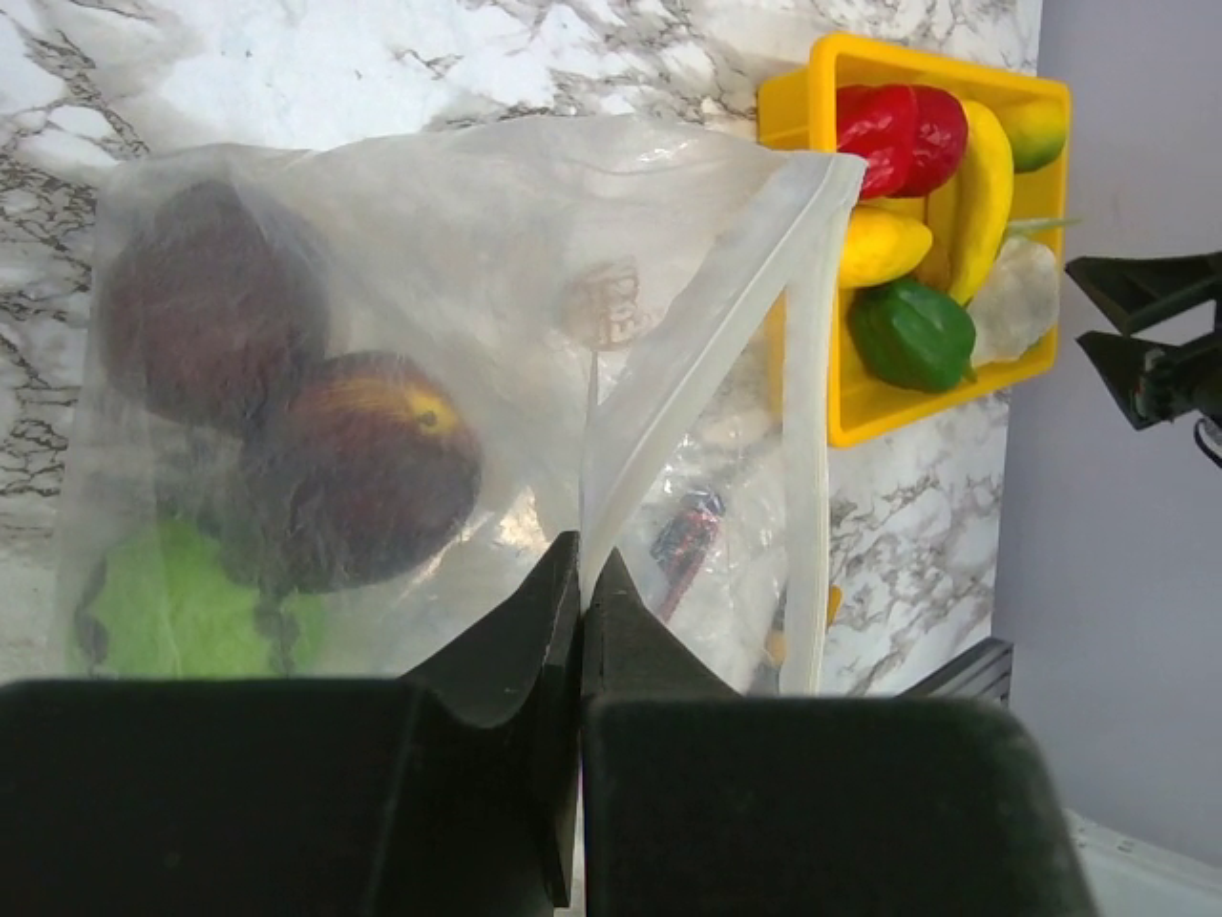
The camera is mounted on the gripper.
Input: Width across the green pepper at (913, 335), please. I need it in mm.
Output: Approximately 94 millimetres
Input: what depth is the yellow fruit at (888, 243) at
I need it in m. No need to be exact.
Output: Approximately 0.50 metres
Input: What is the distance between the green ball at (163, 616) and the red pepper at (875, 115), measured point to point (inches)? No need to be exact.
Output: Approximately 18 inches
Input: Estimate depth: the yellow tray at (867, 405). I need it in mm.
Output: Approximately 547 millimetres
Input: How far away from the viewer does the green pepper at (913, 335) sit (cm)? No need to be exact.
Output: Approximately 54 centimetres
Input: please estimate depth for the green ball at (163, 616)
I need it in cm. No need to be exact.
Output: Approximately 28 centimetres
